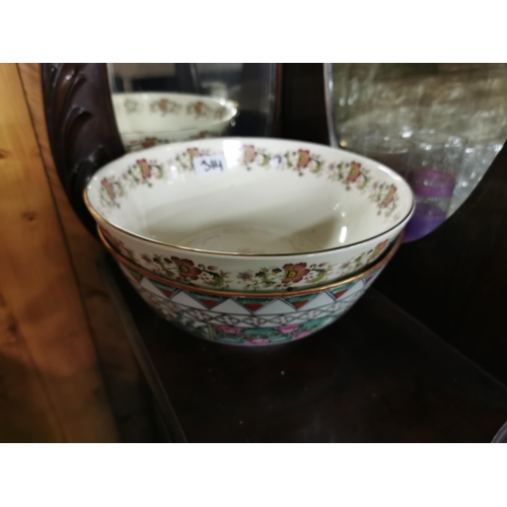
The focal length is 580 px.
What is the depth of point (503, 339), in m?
0.412
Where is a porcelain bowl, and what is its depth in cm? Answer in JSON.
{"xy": [248, 211], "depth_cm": 53.3}
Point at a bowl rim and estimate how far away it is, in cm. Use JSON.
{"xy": [232, 252], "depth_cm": 37.9}
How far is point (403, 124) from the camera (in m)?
0.484
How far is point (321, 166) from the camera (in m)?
0.515
